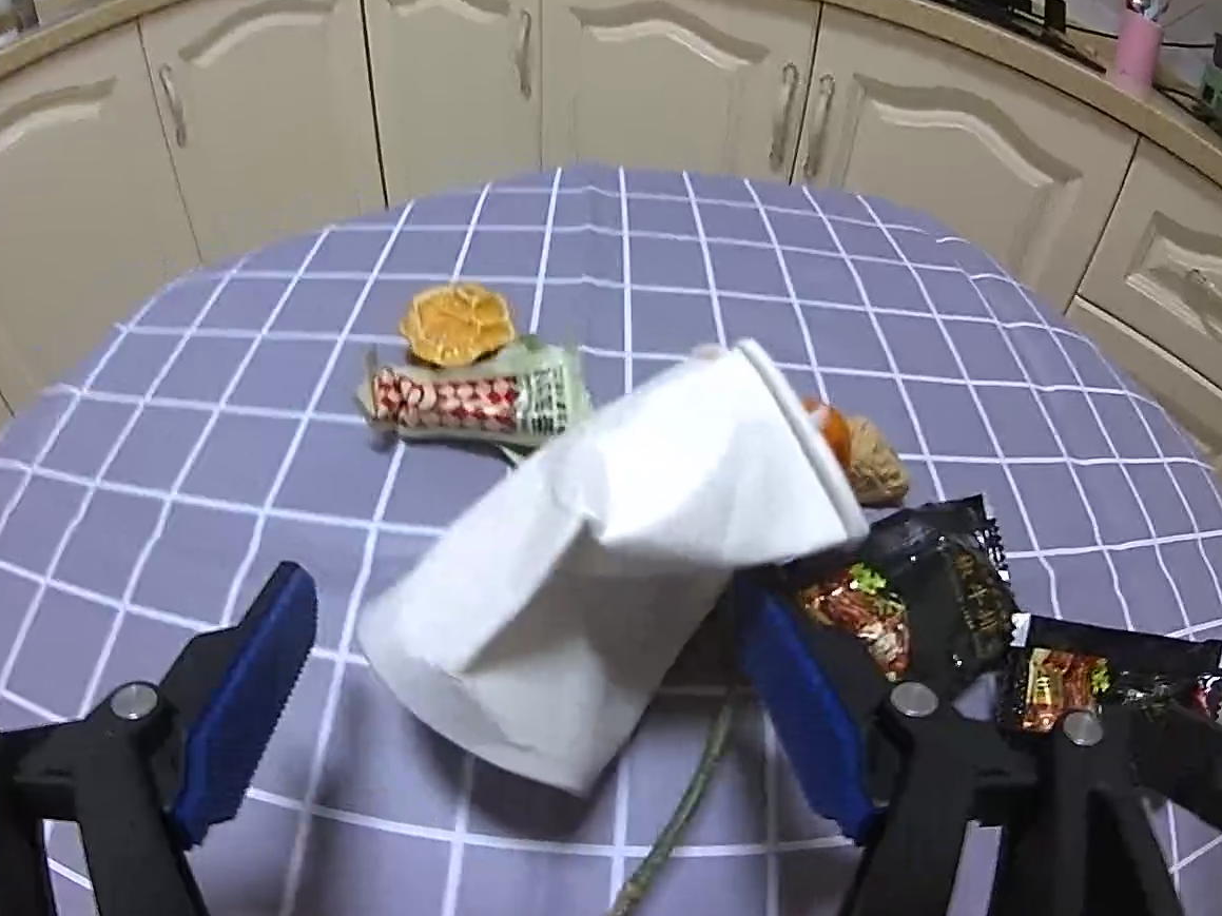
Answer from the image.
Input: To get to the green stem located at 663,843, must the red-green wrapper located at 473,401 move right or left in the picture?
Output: right
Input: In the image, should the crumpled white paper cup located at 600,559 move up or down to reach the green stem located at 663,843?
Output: down
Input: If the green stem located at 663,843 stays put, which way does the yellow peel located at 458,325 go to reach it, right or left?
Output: right
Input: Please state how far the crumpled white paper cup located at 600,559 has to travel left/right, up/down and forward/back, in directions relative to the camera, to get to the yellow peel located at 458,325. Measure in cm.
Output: 3.2 to the left, 4.8 up, 11.9 forward
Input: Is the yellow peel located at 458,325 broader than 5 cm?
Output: Nope.
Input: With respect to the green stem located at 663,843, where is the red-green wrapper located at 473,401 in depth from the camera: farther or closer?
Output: farther
